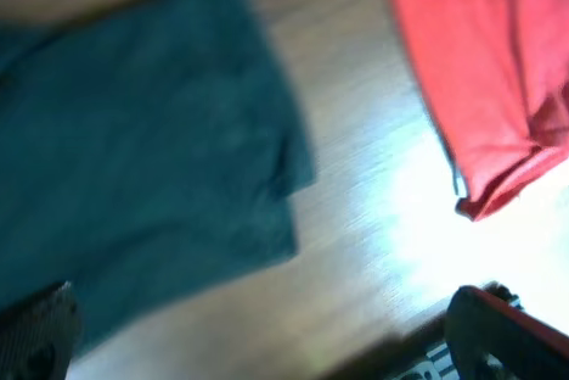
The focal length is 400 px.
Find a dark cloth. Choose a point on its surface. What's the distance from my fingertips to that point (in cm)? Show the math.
Where the fingertips would meet: pixel (261, 304), depth ≈ 9.5 cm
Dark cloth: pixel (94, 162), depth ≈ 30.5 cm
Ahead = object depth - fingertip depth = 30.5 - 9.5 = 21.0 cm
Right of the fingertips ≈ -13.0 cm
Down from the fingertips ≈ -3.2 cm
Distance = sqrt(ahead^2 + right^2 + down^2) = sqrt(21.0^2 + (-13.0)^2 + (-3.2)^2) = 24.9 cm
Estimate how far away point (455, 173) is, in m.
0.350
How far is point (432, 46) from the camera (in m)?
0.317
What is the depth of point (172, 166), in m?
0.314
